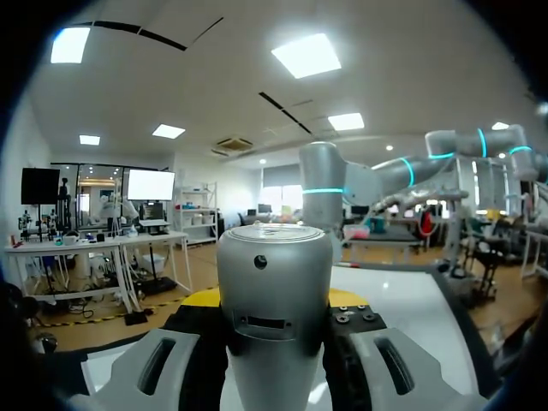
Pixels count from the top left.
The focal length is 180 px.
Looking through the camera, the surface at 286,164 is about 552 centimeters away.
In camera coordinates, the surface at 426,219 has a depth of 302 centimeters.
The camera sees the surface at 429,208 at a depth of 331 centimeters.
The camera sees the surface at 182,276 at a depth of 233 centimeters.
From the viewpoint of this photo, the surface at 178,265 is 277 centimeters away.
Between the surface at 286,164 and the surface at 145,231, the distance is 453 centimeters.
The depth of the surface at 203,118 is 274 centimeters.
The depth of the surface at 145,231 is 174 centimeters.
